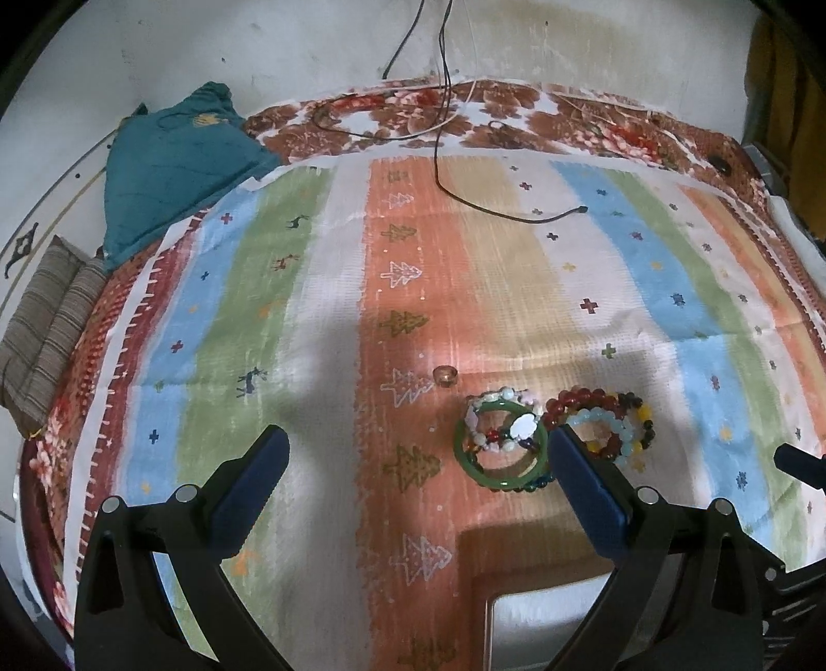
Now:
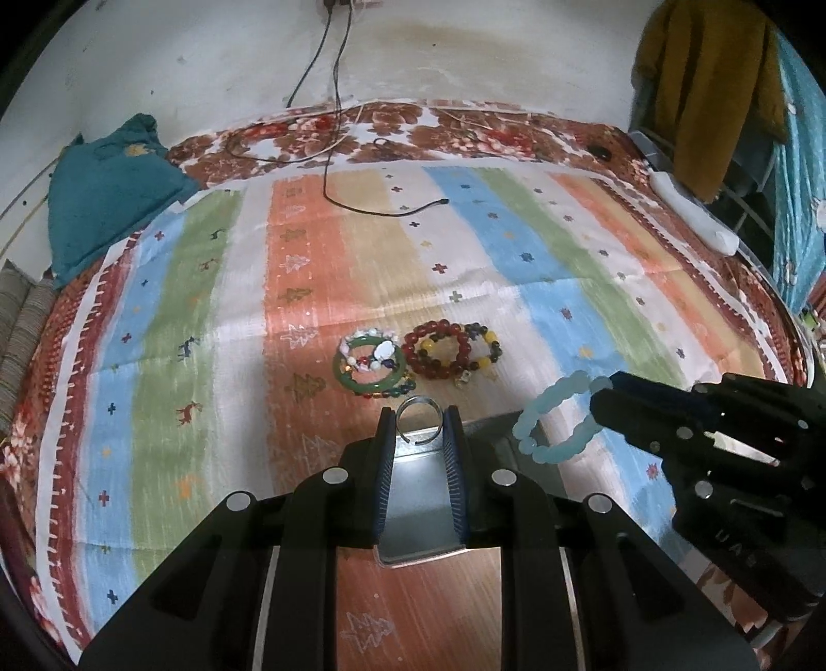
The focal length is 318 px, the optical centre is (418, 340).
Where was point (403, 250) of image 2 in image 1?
[541, 272]
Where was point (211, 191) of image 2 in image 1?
[293, 167]
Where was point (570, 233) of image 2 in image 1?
[710, 267]
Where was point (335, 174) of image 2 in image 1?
[448, 158]
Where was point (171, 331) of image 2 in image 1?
[230, 350]
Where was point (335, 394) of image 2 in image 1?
[452, 481]
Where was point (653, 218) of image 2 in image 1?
[774, 252]
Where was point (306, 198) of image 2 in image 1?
[414, 186]
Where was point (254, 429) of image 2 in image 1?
[337, 515]
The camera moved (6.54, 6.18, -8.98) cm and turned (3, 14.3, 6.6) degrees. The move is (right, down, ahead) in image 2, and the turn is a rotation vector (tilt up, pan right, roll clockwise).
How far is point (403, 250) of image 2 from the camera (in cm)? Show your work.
Same point in image 1: (541, 272)
Lens distortion: too large to triangulate
Estimated depth: about 44.2 cm
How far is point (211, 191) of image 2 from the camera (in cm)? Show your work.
Same point in image 1: (293, 167)
Lens distortion: too large to triangulate
Estimated depth: about 51.8 cm
